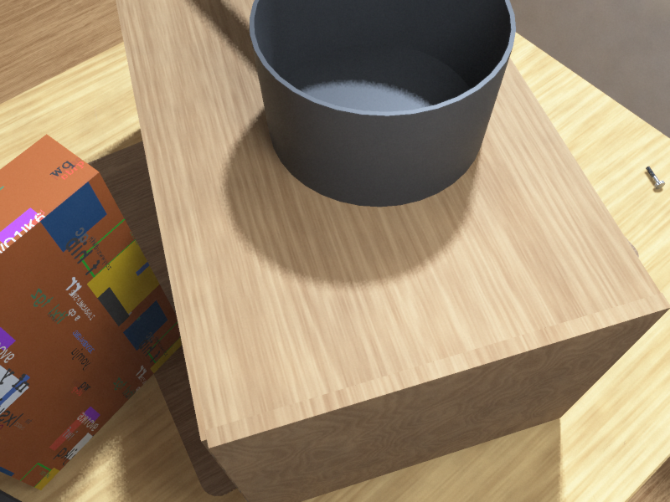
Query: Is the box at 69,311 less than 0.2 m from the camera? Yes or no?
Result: no
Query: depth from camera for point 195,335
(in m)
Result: 0.399 m
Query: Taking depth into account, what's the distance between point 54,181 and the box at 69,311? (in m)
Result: 0.110 m
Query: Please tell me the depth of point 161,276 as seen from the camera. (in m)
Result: 0.700 m
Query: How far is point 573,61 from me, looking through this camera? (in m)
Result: 1.060 m
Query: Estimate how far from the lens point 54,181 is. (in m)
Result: 0.418 m
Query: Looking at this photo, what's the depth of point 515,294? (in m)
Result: 0.410 m
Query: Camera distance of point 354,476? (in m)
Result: 0.554 m
